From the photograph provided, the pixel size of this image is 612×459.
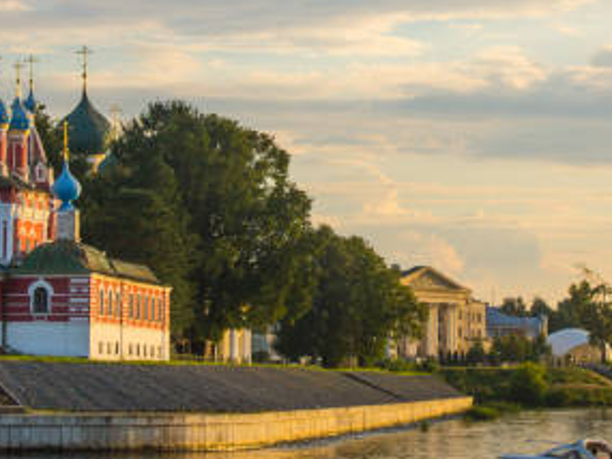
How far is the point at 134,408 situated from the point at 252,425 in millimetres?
5615

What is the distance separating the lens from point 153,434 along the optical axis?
6731 cm

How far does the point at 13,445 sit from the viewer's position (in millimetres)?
64287

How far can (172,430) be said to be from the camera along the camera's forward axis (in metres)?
67.9

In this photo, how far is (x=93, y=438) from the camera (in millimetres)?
65925

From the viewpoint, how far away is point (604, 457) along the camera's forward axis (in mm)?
58031

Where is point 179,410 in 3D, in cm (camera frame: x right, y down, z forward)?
(-600, 858, 7588)

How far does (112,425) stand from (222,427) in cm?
641

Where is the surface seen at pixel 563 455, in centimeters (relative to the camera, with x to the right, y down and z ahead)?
(925, 813, 5771)

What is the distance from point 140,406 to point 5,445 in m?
11.9

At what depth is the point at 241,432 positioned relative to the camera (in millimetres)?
72790

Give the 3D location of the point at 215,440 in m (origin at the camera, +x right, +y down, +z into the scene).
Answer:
(-3.96, 9.28, 70.47)

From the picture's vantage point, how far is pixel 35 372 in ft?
249

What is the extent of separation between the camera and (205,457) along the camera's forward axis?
2664 inches

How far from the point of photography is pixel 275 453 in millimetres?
72895
